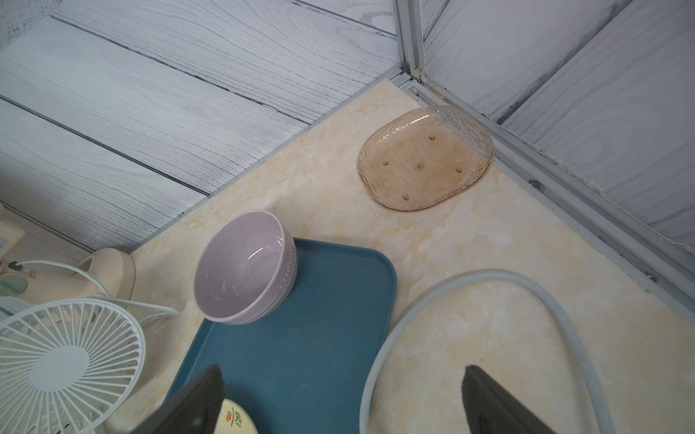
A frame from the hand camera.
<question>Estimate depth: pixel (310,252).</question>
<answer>The depth is 11.5 in.</answer>
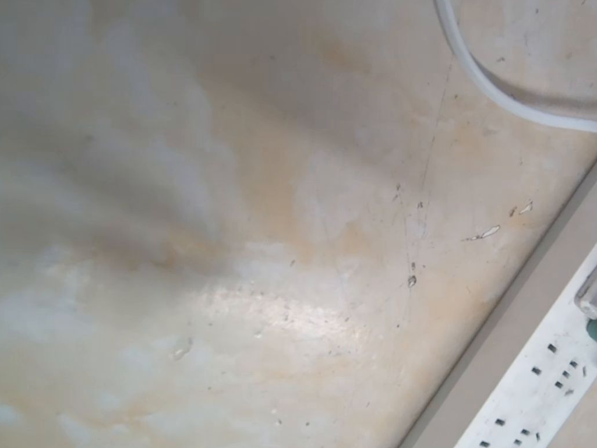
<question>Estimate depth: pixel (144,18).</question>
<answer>The depth is 4.2 in.</answer>
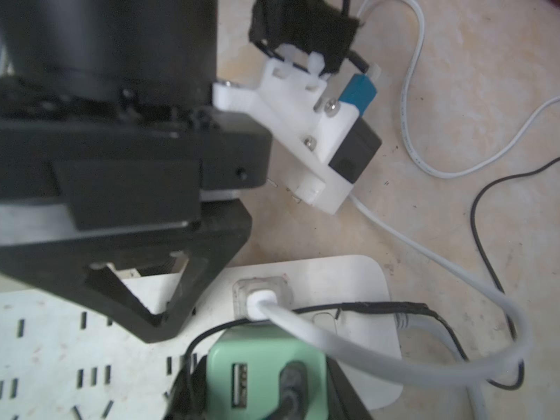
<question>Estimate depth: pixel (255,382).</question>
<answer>The depth is 2.9 in.</answer>
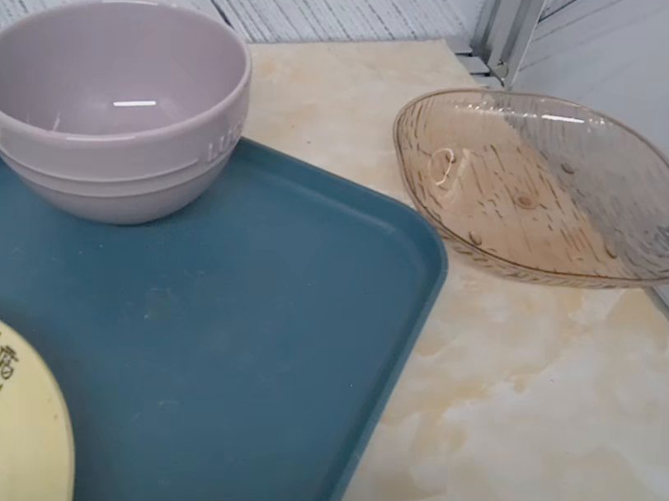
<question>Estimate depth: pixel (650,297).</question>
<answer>The depth is 10.8 in.</answer>
